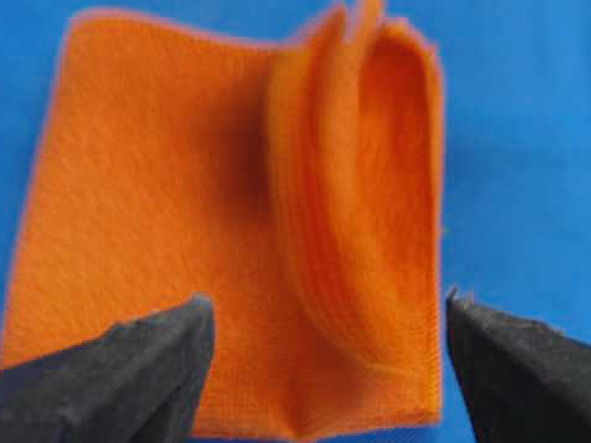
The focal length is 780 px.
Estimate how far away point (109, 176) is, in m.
0.278
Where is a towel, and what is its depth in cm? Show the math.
Pixel: (231, 231)
Edges: (23, 217), (439, 221)
Apparent size = √((439 − 23)² + (221 − 217)²) = 416 px
True size ≈ 14.4 cm
Depth = focal length × true size / apparent size = 780 × 14.4 / 416 = 27.0 cm
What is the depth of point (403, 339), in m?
0.240
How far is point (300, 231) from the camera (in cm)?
25.3
